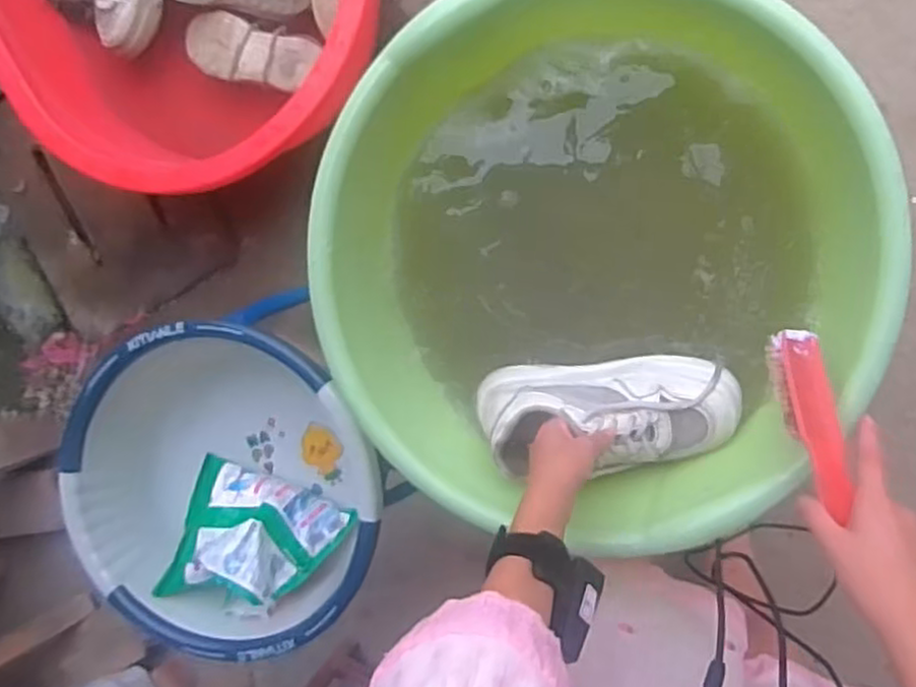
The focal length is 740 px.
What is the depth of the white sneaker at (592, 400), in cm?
67.9
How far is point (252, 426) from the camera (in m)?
0.756
